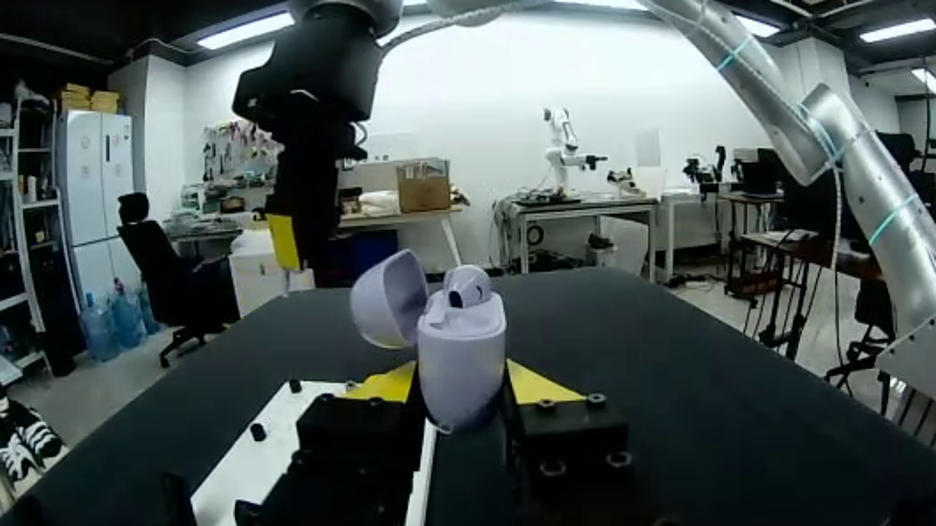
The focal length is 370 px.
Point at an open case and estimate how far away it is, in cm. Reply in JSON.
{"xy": [463, 348], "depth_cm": 9.5}
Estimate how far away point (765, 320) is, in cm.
171.5
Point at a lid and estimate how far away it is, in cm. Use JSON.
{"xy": [385, 299], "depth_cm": 11.0}
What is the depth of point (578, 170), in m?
2.847
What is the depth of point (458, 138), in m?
3.096
